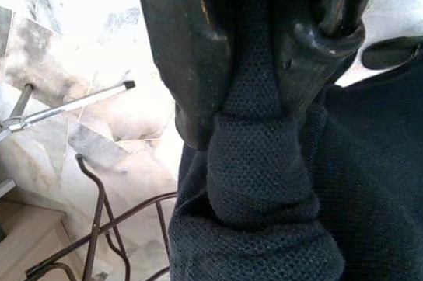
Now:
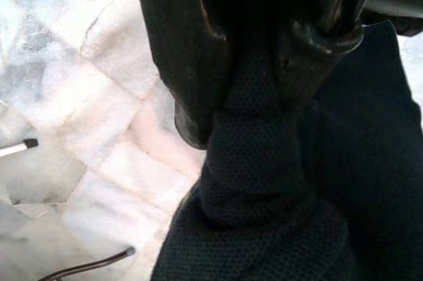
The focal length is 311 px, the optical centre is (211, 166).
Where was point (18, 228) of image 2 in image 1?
[119, 162]
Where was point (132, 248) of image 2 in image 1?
hidden
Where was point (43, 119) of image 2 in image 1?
[139, 62]
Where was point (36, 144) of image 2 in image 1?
[134, 86]
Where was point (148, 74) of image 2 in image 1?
hidden
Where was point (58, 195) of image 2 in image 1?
[152, 131]
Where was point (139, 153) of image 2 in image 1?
hidden
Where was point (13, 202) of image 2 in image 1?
[115, 140]
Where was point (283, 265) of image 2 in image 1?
on the gripper
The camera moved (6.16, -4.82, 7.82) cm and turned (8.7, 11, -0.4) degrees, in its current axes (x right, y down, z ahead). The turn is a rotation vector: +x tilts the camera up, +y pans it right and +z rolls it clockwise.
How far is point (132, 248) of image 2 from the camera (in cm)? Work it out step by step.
In image 1: hidden, so can't triangulate
Depth by eye ≈ 98.9 cm
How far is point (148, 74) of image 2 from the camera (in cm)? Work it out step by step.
In image 1: hidden, so can't triangulate
Depth by eye ≈ 76.0 cm
